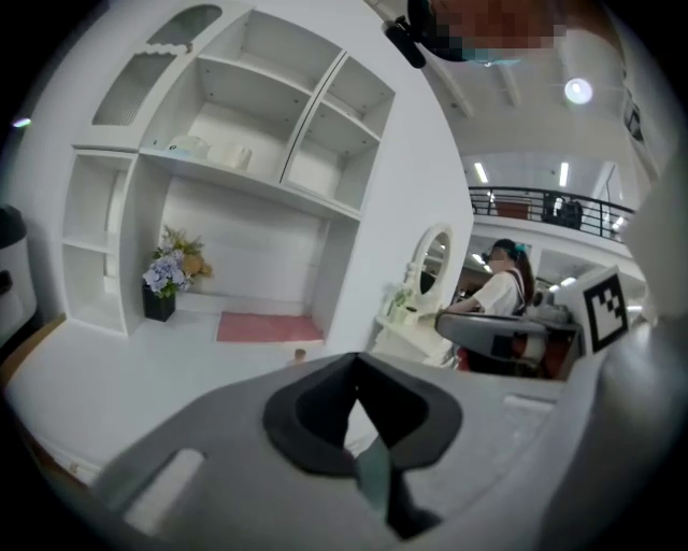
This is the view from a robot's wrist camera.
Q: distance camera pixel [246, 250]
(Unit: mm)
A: 591 mm
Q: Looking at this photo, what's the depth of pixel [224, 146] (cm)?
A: 41.4 cm
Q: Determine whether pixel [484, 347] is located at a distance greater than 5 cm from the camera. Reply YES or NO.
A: YES
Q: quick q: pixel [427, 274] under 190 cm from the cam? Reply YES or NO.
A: YES
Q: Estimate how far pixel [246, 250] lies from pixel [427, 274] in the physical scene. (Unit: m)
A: 1.432 m
